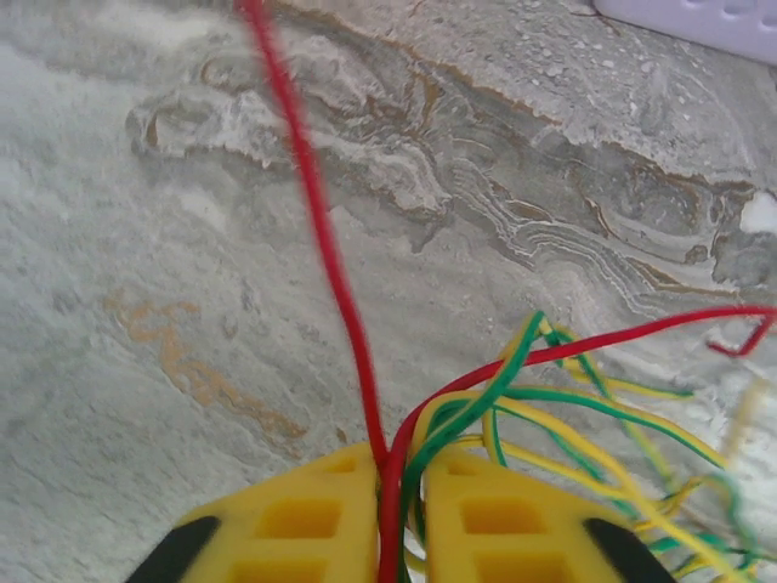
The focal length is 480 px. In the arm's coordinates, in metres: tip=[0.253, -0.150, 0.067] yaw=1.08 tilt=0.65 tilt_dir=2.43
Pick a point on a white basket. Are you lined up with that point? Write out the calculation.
White basket: pixel (741, 27)
Going straight down, the gripper lands at: (401, 471)
Offset right in the picture ~ 0.130 m
Offset up in the picture ~ 0.141 m
Picture right, in the arm's axes = (cos(yaw), sin(yaw)) = (cos(1.08), sin(1.08)) = (0.471, 0.882)
Picture up, in the arm's axes = (-sin(yaw), cos(yaw)) = (-0.882, 0.471)
Move = offset right * picture right + offset up * picture up = 0.130 * (0.471, 0.882) + 0.141 * (-0.882, 0.471) = (-0.063, 0.181) m
New position = tip + move = (0.253, -0.150) + (-0.063, 0.181) = (0.190, 0.031) m
Distance to move = sqrt((-0.063)**2 + 0.181**2) = 0.192 m
Lined up (within 0.02 m)? 0.192 >= 0.02, so no
